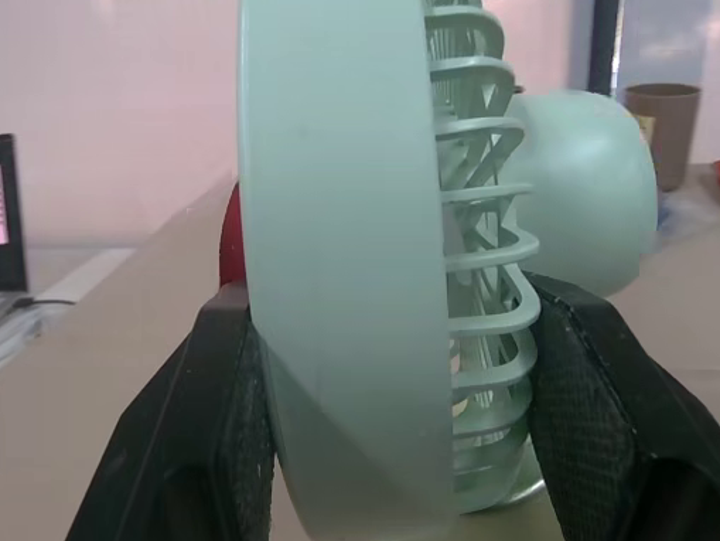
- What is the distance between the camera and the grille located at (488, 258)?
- roughly 7.8 centimeters
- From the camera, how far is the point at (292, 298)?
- roughly 6.9 centimeters
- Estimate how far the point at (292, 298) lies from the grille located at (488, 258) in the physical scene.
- roughly 2.8 centimeters
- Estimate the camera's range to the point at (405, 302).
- roughly 6.7 centimeters
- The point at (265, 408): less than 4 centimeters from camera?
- no
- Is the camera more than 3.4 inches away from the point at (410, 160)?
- no
